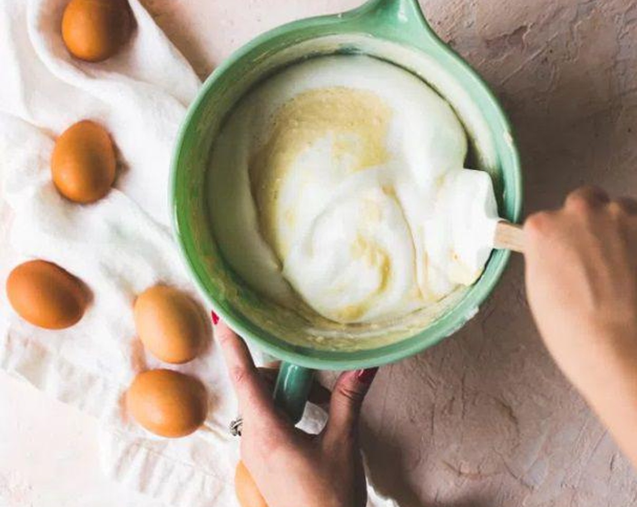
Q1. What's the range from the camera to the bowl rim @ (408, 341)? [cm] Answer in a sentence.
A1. The depth of the bowl rim @ (408, 341) is 77.8 cm.

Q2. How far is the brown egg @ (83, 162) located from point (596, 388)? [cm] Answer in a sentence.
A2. A string stretched from the brown egg @ (83, 162) to point (596, 388) would measure 38.5 cm.

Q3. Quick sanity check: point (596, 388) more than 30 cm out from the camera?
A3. yep

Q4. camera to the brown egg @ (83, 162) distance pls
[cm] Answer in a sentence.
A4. The brown egg @ (83, 162) lies at roughly 86.8 cm from the camera.

